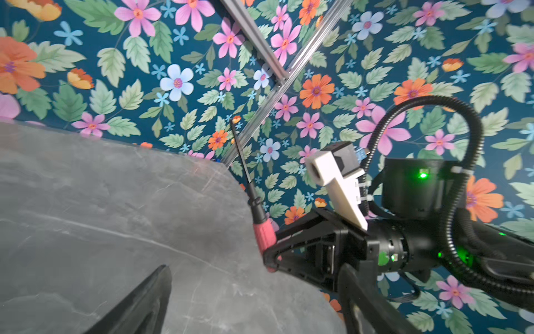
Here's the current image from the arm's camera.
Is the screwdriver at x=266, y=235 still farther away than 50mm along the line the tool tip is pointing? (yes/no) Yes
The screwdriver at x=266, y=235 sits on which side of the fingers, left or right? Right
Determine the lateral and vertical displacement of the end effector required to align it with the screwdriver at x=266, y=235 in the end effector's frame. 12mm right, then 63mm down
